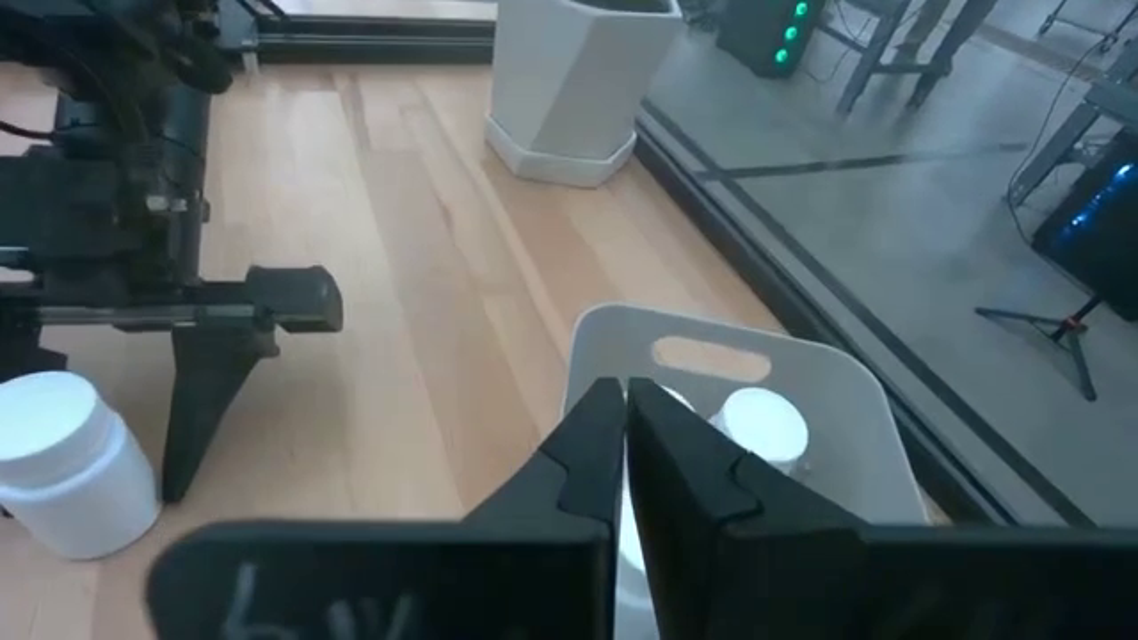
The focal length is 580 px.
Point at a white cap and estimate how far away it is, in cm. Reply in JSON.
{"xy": [760, 420], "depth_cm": 24.0}
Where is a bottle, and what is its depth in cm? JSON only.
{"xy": [77, 473], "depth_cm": 20.0}
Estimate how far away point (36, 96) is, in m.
0.438
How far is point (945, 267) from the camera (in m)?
2.233
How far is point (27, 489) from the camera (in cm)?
19.2
